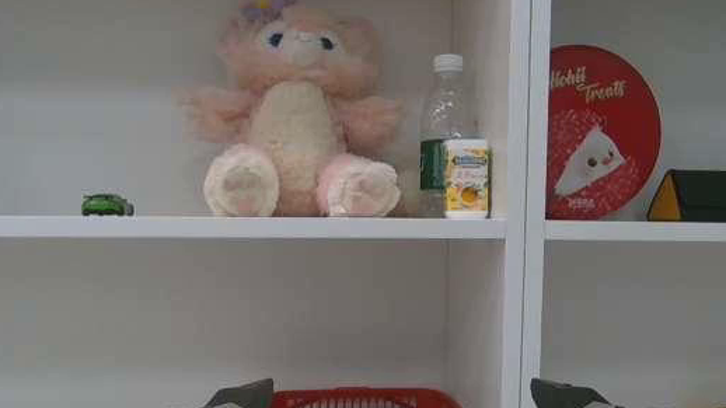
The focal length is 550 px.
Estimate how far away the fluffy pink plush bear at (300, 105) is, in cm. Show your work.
Physical size ≈ 23.6 cm
Opposite edges: (185, 105), (398, 105)
Size in pixels = 398 − 185 = 213 px
Depth = focal length × physical size / size in pixels = 550 × 23.6 / 213 = 60.9 cm
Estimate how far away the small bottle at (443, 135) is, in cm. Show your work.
Physical size ≈ 4.7 cm
Opposite edges: (421, 135), (464, 136)
Size in pixels = √((464 − 421)² + (136 − 135)²) = 43 px
Depth = focal length × physical size / size in pixels = 550 × 4.7 / 43 = 60.1 cm
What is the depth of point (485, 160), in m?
0.550
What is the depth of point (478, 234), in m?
0.512
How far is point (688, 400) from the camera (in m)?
0.807
